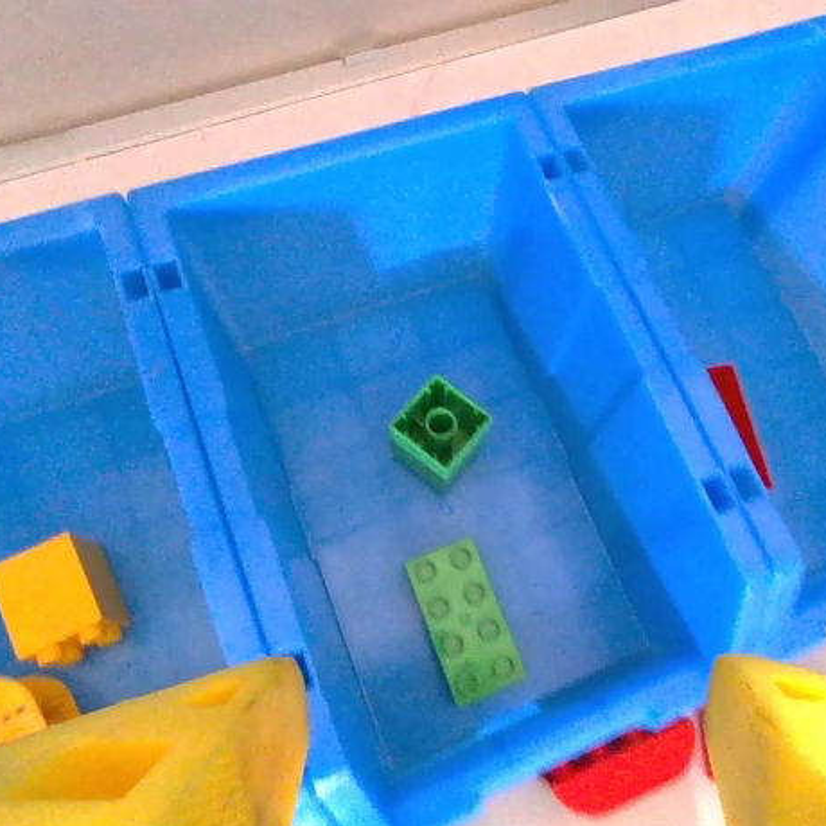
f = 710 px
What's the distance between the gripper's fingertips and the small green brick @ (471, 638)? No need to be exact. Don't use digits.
Two hundred seven millimetres.

